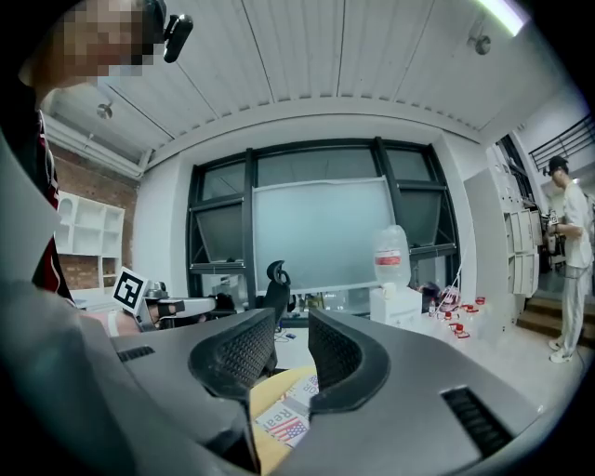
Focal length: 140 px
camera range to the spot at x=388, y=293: 0.79 meters.
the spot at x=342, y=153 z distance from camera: 1.65 meters.
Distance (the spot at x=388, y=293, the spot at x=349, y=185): 1.23 meters.
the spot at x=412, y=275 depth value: 1.62 meters.
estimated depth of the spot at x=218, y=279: 1.78 meters.
